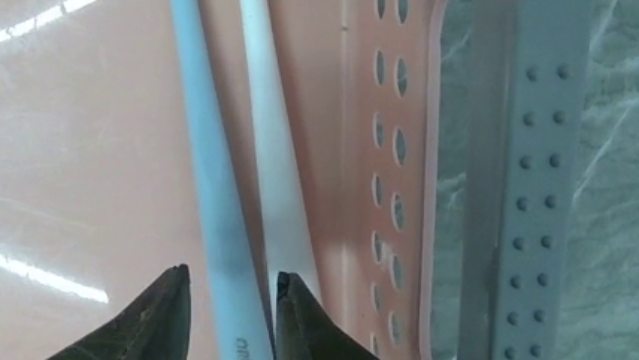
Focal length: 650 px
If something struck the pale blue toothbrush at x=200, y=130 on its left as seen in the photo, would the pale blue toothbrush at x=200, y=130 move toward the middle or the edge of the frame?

the middle

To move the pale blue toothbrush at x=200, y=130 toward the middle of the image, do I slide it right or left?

right

